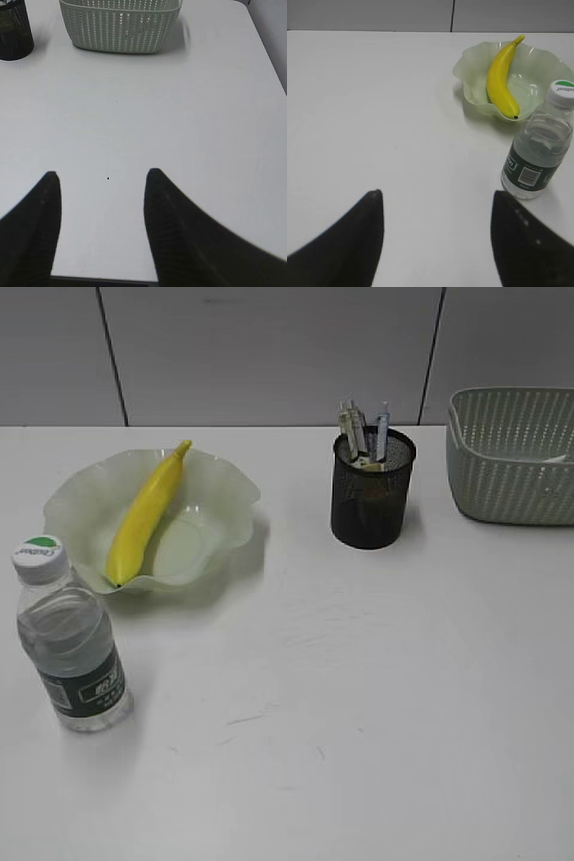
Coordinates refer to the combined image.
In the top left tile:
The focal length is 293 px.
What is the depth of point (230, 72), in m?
0.506
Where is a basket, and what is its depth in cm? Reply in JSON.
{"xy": [121, 24], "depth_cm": 47.8}
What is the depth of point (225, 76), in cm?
50.0
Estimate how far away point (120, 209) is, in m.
0.351
